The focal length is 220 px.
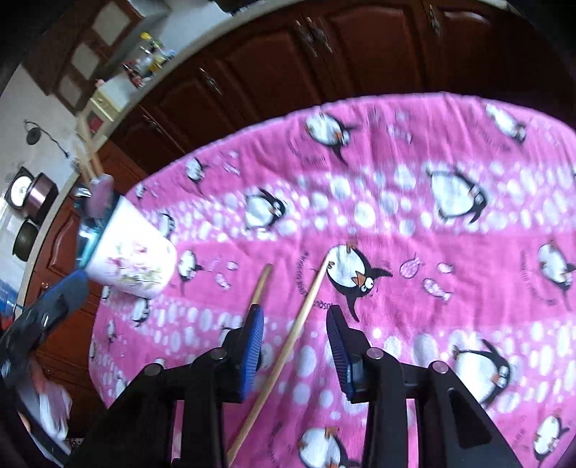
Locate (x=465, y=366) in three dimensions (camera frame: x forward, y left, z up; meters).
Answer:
(0.095, -0.111, -0.070)

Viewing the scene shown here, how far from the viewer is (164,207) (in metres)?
0.321

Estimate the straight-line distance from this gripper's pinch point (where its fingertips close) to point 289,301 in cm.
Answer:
4.5

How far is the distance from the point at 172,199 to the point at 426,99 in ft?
1.186

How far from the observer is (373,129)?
171 mm

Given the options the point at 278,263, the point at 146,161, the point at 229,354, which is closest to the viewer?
the point at 229,354

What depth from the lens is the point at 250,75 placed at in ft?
1.972

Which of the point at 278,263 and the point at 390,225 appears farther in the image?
the point at 278,263

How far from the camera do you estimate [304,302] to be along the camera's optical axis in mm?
167

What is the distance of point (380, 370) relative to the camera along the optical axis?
0.221 feet

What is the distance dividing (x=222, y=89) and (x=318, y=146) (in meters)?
0.768

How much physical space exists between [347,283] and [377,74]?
781 mm

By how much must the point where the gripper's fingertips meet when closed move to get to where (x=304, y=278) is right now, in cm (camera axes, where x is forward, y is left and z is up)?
(4.9, -1.0, 1.8)

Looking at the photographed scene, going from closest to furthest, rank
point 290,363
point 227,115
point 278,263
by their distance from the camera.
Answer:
point 290,363 < point 278,263 < point 227,115

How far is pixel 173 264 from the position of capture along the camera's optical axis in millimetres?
268

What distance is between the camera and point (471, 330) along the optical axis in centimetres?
10.4

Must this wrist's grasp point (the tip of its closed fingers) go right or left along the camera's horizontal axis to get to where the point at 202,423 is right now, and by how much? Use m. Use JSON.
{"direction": "left", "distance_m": 0.026}

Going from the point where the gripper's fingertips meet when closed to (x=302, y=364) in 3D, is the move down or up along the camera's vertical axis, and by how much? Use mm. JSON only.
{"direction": "down", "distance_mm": 41}

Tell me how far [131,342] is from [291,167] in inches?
12.34

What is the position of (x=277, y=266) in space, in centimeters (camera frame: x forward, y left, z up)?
(19.5, 1.2, -1.0)

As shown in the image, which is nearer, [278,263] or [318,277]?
[318,277]

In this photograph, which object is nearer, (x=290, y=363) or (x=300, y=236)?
(x=290, y=363)

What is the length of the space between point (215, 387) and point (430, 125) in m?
0.234

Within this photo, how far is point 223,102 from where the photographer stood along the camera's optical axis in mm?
714

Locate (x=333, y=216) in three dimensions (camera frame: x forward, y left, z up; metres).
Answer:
(0.190, -0.038, 0.034)

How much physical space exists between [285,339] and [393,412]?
11.8cm

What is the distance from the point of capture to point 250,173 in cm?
23.9
